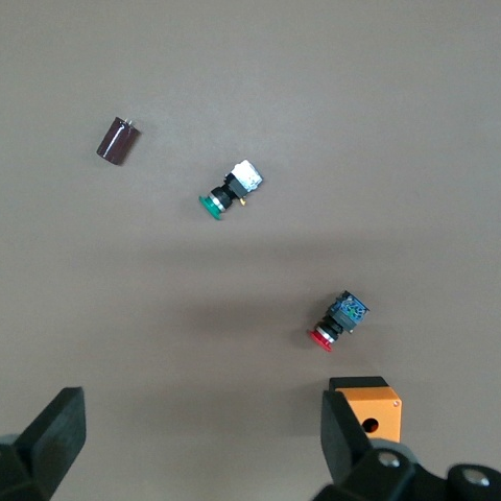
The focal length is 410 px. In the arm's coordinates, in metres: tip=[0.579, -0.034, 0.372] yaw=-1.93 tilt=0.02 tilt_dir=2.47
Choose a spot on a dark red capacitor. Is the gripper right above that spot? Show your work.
Dark red capacitor: at (116, 145)
Spot straight below the gripper: (224, 258)
Error right in the image ≈ -0.128 m
Error up in the image ≈ 0.144 m
Image right, in the arm's axes = (cos(yaw), sin(yaw)) = (cos(-1.93), sin(-1.93)) = (-0.352, -0.936)
Image up, in the arm's axes = (-sin(yaw), cos(yaw)) = (0.936, -0.352)
Move = error right · image right + error up · image up = -0.128 · (-0.352, -0.936) + 0.144 · (0.936, -0.352) = (0.180, 0.069) m
Goal = tip + move = (0.579, -0.034) + (0.180, 0.069) = (0.759, 0.035) m
Distance to move = √(0.180² + 0.069²) = 0.193 m
Lined up (within 0.02 m)? 0.193 ≥ 0.02, so no
